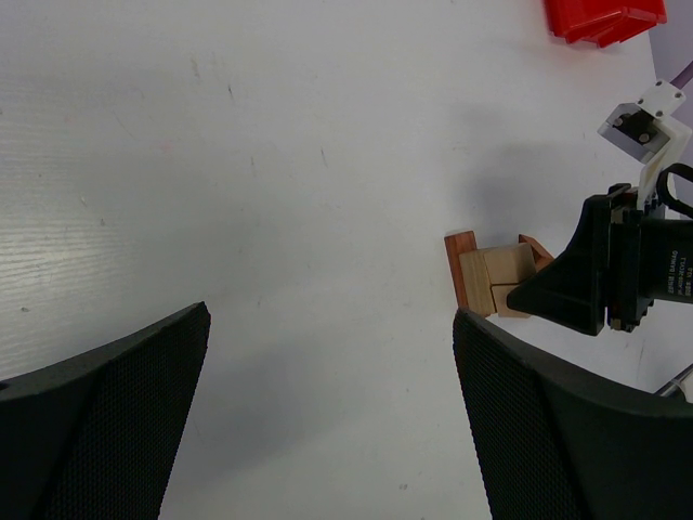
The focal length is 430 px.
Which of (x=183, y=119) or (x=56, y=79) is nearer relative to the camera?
(x=56, y=79)

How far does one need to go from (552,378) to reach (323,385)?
27.2 centimetres

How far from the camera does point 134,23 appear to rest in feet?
0.93

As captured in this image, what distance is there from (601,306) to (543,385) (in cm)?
27.2

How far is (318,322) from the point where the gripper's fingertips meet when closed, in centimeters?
19.5

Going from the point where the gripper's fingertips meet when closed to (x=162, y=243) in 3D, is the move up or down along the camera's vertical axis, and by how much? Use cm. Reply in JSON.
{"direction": "up", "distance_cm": 3.1}

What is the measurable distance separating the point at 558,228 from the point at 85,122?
20.37 inches

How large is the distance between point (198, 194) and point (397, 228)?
0.18 meters

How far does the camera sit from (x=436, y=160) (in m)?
0.43

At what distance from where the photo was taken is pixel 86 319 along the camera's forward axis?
255 mm

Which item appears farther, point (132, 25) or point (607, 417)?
point (132, 25)

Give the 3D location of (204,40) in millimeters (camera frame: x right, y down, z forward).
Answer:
(-103, -163, 309)

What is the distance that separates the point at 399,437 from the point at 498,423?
298 mm

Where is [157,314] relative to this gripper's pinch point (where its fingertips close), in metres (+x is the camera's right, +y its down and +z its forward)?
(-0.117, 0.017, 0.128)

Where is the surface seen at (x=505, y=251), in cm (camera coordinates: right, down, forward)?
(14.0, -0.9, 37.0)

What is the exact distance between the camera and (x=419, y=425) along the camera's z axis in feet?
1.28

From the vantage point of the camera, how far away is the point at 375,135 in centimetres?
38.9

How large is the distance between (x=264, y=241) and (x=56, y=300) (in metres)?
0.14

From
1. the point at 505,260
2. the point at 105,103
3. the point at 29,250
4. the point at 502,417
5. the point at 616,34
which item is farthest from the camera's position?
the point at 616,34

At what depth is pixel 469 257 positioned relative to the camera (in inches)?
15.88

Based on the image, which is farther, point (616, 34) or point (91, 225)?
point (616, 34)

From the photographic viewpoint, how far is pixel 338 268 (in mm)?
355

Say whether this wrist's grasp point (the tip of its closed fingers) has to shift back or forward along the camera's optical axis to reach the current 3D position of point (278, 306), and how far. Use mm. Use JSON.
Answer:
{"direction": "forward", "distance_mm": 174}

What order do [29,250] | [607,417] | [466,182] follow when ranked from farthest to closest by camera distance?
[466,182] > [29,250] > [607,417]

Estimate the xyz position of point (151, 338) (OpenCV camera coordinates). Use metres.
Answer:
(-0.050, 0.020, 0.109)

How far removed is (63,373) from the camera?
0.282 feet

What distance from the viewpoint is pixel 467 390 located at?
12.9 cm
